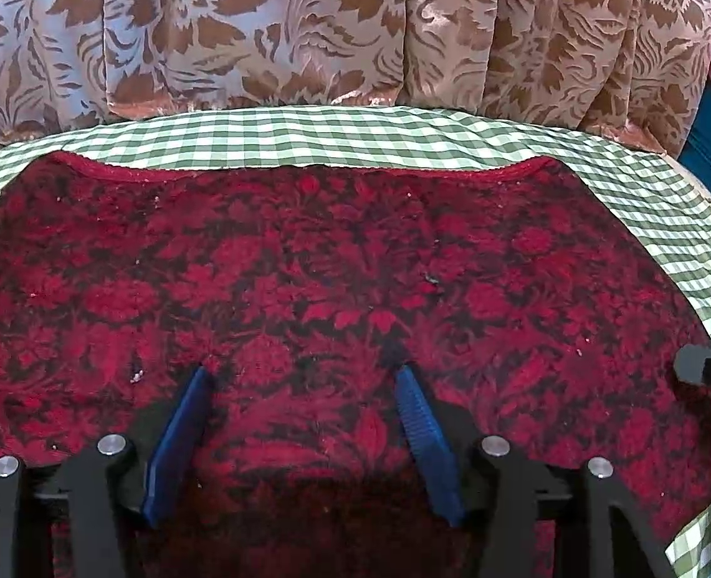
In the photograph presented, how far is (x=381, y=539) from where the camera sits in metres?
0.086

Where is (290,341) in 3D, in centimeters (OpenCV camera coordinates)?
(-2.0, 1.6, 11.6)

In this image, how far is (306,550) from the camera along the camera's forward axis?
8.2cm

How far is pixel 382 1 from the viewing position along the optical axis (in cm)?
33.2

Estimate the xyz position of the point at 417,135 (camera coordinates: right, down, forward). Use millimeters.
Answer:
(69, -159, 378)

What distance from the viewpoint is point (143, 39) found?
0.312m

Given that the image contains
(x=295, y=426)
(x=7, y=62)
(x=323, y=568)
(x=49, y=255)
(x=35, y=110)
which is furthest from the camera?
(x=35, y=110)

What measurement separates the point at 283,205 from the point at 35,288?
0.359ft

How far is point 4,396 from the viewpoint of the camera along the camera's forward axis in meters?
0.084

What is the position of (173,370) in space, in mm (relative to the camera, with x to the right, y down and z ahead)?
(-54, 25, 105)

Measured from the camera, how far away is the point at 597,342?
0.461 ft

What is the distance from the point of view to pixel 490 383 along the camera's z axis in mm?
121

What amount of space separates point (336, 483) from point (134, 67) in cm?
45.6

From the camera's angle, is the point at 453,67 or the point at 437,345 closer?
the point at 437,345

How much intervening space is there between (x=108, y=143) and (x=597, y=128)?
0.733m

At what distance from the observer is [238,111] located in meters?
0.370

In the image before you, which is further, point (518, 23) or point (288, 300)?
point (518, 23)

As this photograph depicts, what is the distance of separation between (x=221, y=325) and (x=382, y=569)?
0.289 feet

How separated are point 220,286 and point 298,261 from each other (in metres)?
0.029

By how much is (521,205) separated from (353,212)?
0.100m

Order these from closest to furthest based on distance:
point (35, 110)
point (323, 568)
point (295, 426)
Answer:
point (323, 568) < point (295, 426) < point (35, 110)

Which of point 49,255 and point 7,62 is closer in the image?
point 49,255

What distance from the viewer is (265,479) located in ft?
0.298
